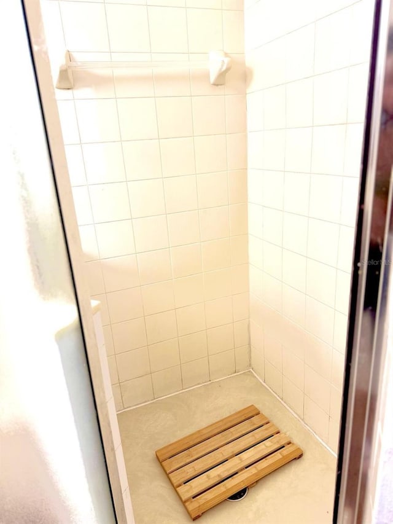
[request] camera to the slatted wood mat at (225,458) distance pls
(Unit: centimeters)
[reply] About 195.9 centimeters.
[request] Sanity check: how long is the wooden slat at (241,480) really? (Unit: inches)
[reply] About 19.1 inches.
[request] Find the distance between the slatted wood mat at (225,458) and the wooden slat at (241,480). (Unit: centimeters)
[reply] About 12.7 centimeters.
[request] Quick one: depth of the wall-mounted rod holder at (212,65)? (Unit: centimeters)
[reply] About 199.8 centimeters.
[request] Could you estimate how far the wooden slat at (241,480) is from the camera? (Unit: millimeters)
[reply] About 1850 millimeters.
